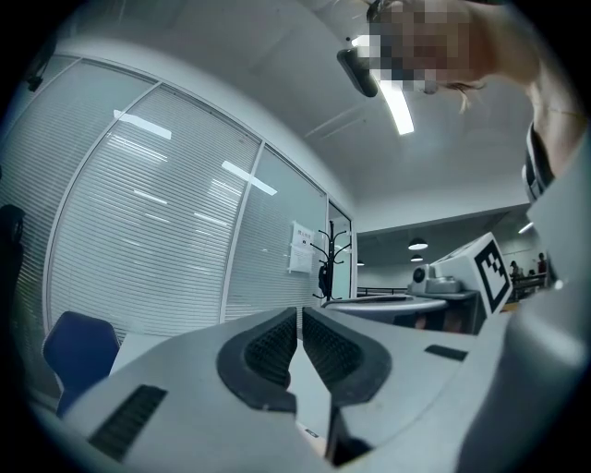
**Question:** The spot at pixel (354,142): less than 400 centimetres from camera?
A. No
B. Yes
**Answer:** B. Yes

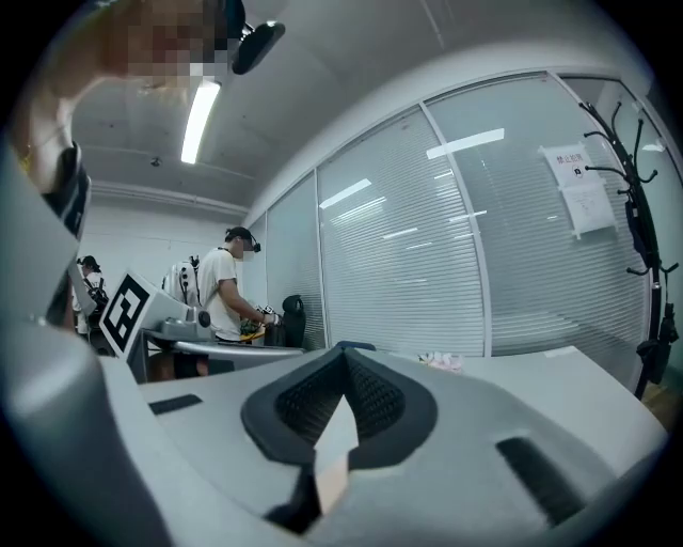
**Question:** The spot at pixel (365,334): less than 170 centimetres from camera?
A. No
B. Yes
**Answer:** B. Yes

